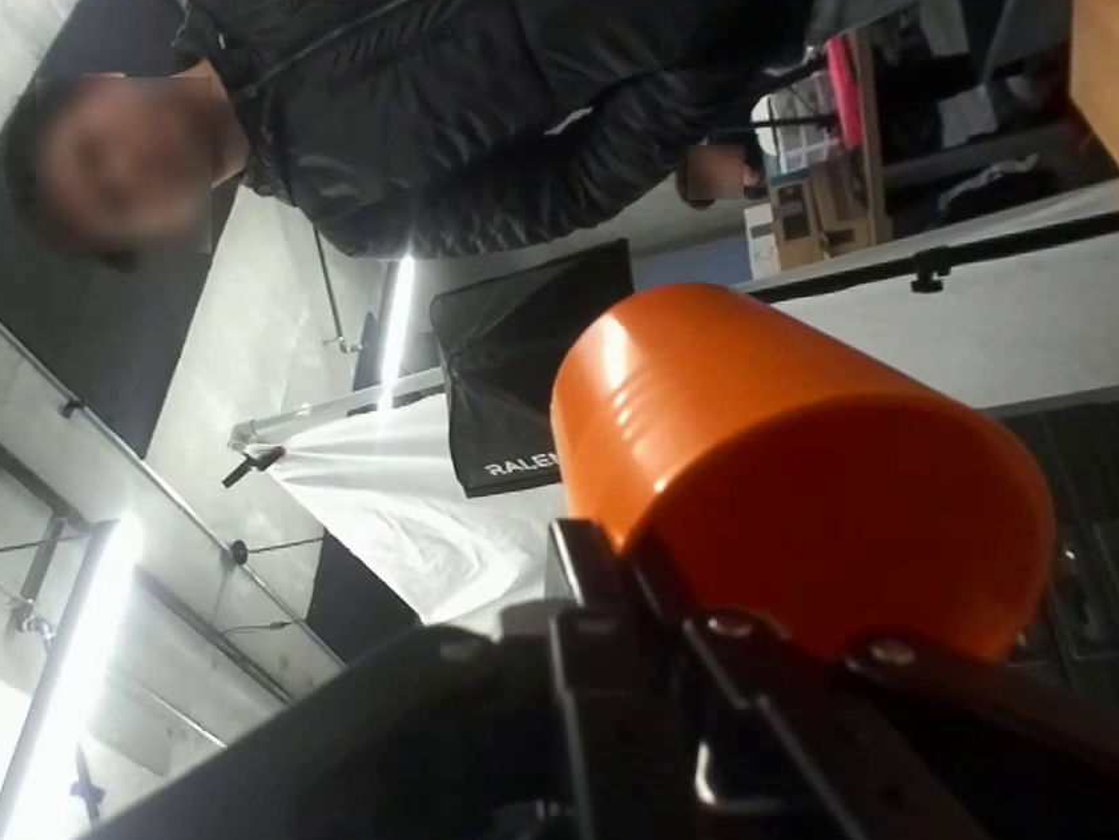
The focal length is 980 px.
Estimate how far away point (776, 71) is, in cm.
101.3
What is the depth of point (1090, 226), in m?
1.174
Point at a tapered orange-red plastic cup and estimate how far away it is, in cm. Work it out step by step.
Pixel: (906, 546)
Edge pixels: (562, 368), (1035, 608)
Size in the image = √((1035 - 562)² + (608 - 368)²) = 530 px
Physical size ≈ 9.7 cm
Depth = focal length · physical size / size in the image = 980 · 9.7 / 530 = 17.9 cm
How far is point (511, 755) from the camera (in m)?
0.124
